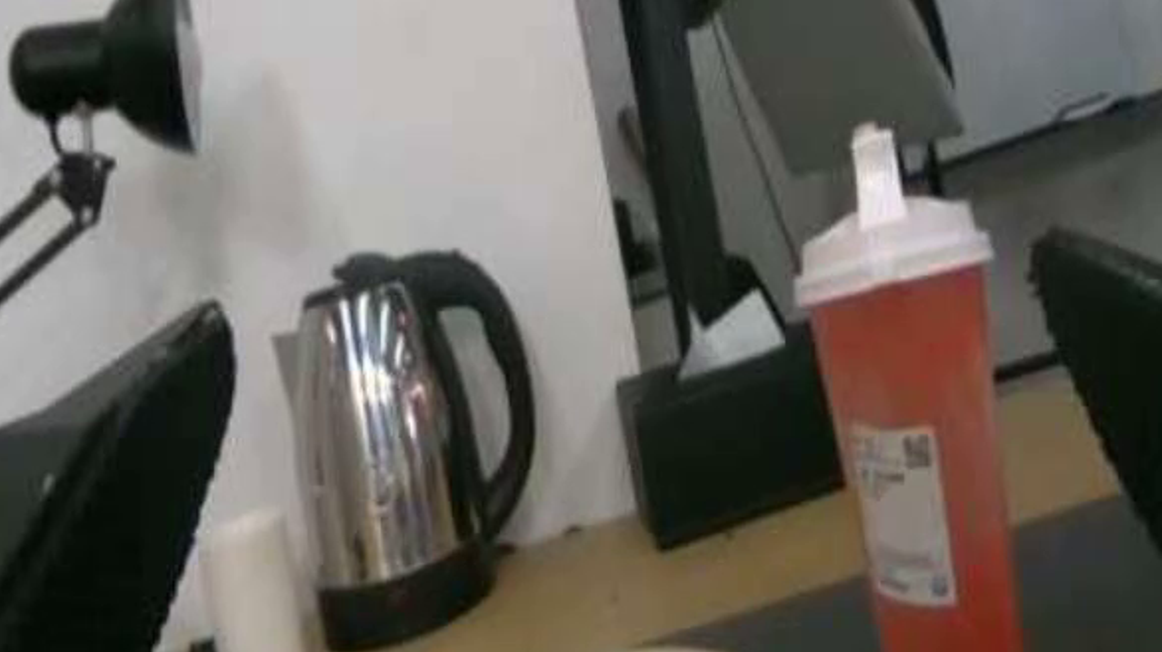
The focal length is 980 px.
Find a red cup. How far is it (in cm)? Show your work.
Location: (895, 276)
Edges: (846, 470), (1000, 457)
Span in the image = √((1000 − 846)² + (470 − 457)²) = 155 px
Actual span ≈ 6.4 cm
Distance = focal length × actual span / span in the image = 980 × 6.4 / 155 = 40.5 cm
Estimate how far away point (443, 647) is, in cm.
75.8
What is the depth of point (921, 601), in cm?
41.8
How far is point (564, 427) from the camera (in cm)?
93.5
